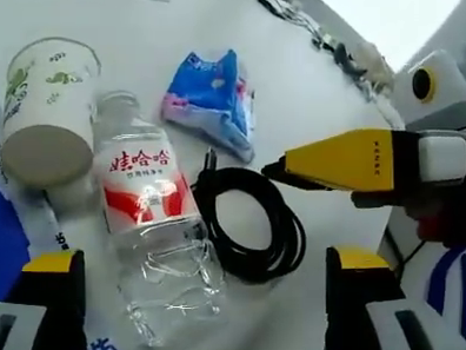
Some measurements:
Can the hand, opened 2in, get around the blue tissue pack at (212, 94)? no
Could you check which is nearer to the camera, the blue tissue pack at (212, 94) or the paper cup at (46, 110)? paper cup
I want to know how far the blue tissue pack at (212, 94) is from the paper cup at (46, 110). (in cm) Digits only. 19.0
